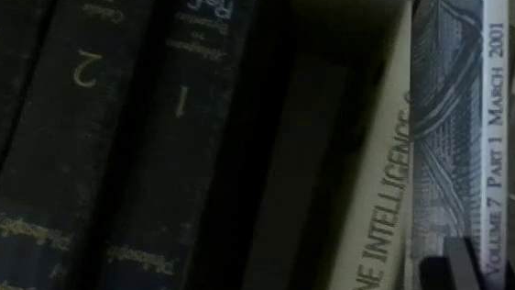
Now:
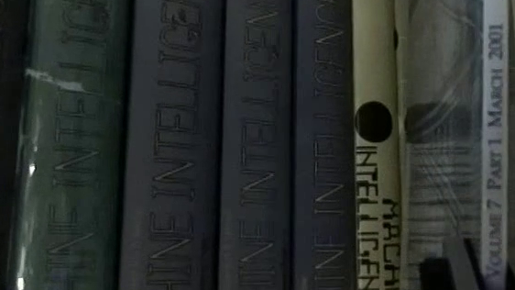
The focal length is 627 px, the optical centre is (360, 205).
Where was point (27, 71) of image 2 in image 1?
hidden
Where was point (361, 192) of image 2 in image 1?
out of view
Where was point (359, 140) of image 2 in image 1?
out of view
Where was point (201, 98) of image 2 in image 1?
out of view
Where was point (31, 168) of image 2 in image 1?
hidden
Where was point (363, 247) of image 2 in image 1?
out of view
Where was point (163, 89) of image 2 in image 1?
out of view
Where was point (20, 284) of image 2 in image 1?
out of view
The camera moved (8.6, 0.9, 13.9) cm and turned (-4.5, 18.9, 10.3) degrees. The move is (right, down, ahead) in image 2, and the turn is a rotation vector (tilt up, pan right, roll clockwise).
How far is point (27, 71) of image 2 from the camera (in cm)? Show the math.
Match in image 1: hidden, so can't triangulate
Depth ≈ 26.7 cm
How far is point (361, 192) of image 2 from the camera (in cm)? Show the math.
Match in image 1: out of view, so can't triangulate
Depth ≈ 34.1 cm
